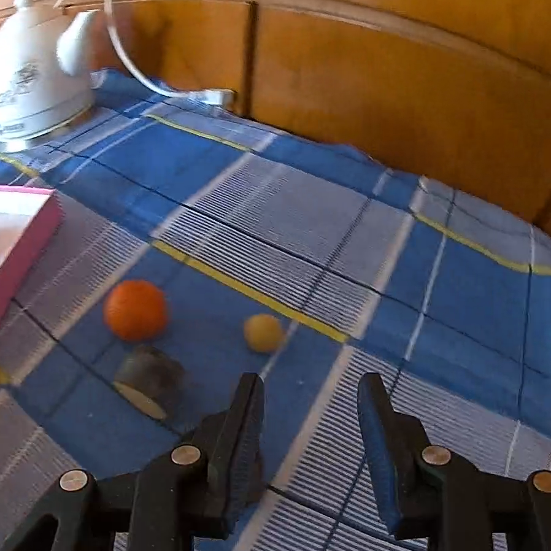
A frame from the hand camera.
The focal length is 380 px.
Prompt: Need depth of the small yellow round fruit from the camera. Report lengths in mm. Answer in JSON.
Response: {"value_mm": 229}

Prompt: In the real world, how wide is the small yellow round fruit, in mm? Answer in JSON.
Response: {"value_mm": 26}

